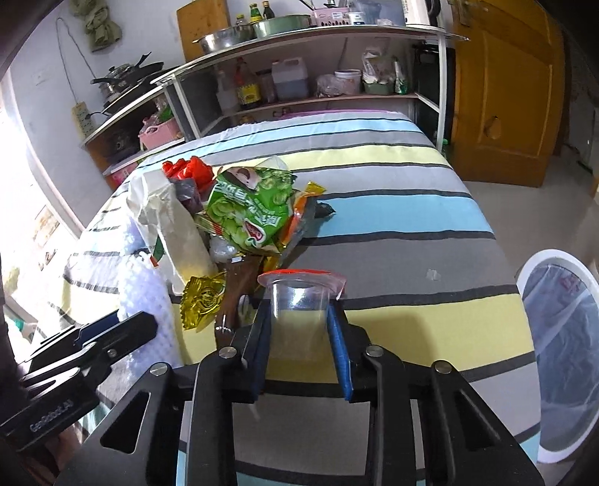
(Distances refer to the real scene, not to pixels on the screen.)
**how far between pixel 409,320 and pixel 222,185**
0.137m.

**how far between pixel 416,351 and pixel 351,132**
0.287m.

**how far between pixel 353,195 and pixel 404,195**
0.046m.

**Please identify which of pixel 404,276 and pixel 416,351 is nearest the camera.**
Pixel 416,351.

**how far away is pixel 222,185 from the camera in this shot**
0.132m.

**When you look at this picture and think about how far things are from the camera, which would you say is nearer, pixel 351,132 or pixel 353,195?**
Pixel 353,195.

**How much distance separates the camera from pixel 404,195?**
0.182m.

**Tell me the distance between the camera and pixel 409,320.**
0.116m.

